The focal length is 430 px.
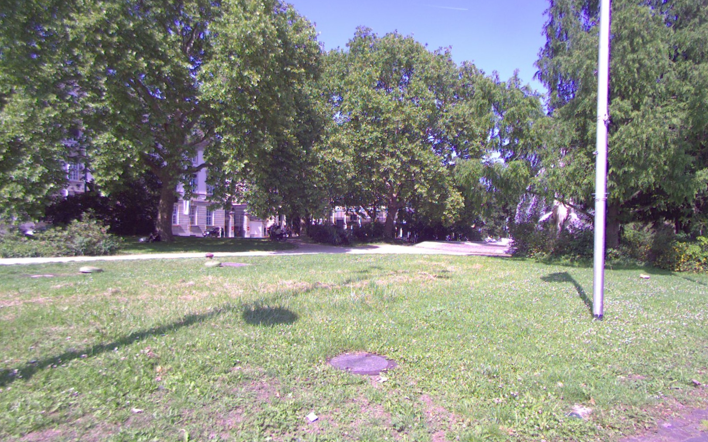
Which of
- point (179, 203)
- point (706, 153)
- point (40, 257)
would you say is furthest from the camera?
point (179, 203)

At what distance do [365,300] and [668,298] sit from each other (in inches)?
263

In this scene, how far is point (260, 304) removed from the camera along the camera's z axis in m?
5.56

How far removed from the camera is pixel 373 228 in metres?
47.4

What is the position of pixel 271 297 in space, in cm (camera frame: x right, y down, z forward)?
(-114, 103, 595)

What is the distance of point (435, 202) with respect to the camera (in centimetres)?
4361

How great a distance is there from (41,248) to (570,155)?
2152 cm

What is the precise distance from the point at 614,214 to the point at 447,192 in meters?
20.0

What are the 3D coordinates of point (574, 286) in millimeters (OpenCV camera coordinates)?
(4979, 1425, 9958)

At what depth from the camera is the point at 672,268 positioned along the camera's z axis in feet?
54.3

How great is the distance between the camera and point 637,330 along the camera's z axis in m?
6.00

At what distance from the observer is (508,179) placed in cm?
2167

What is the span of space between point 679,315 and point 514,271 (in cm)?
530

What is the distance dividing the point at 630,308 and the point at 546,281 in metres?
3.11

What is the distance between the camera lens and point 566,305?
7.59 m

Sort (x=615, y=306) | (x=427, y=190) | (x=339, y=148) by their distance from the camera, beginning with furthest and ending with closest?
(x=427, y=190) → (x=339, y=148) → (x=615, y=306)

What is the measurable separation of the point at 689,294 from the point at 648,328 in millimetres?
4822

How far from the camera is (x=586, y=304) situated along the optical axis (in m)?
7.63

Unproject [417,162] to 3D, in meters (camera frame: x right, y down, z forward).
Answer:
(5.30, -4.77, 37.13)

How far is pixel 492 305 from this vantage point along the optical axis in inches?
277

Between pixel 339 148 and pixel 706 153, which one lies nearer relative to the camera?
pixel 706 153

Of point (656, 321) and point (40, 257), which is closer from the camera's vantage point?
point (656, 321)

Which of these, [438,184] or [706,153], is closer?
[706,153]
